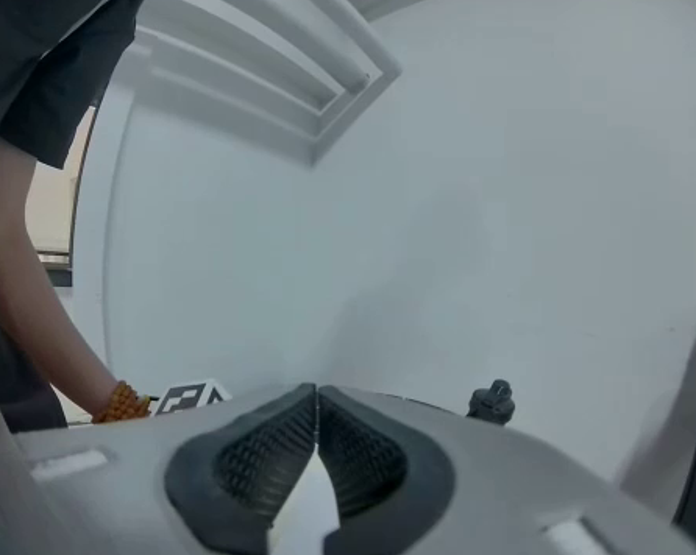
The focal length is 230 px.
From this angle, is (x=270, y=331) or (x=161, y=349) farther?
(x=270, y=331)

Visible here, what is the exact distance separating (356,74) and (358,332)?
4.345 feet

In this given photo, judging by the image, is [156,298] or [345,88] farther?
[345,88]

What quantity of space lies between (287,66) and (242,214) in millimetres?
854

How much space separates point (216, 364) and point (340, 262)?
0.828m

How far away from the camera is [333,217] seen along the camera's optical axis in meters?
1.189

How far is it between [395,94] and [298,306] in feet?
4.054

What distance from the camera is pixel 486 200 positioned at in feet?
2.518

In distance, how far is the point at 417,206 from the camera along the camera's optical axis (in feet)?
3.035

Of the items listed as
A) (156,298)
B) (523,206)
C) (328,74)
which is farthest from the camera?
(328,74)

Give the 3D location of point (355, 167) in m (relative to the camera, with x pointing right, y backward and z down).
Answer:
(0.046, -1.110, -0.548)

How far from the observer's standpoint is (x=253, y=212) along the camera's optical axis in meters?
1.078

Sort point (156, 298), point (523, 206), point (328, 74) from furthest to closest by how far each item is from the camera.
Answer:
point (328, 74) → point (156, 298) → point (523, 206)

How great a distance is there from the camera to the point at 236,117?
35.82 inches

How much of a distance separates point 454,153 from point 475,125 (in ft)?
0.456

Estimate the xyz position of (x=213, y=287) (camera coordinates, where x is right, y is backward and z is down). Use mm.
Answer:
(-628, -983, 52)

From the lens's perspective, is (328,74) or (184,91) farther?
(328,74)

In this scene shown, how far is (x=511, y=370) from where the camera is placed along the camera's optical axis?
70.2 centimetres

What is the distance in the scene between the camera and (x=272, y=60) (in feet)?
2.943

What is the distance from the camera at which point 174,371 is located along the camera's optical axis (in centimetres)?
88.1

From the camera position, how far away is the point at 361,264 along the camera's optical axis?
1.081 meters

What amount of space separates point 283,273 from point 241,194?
488mm

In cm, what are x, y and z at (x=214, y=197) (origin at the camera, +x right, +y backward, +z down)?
(-59.6, -91.7, -36.8)
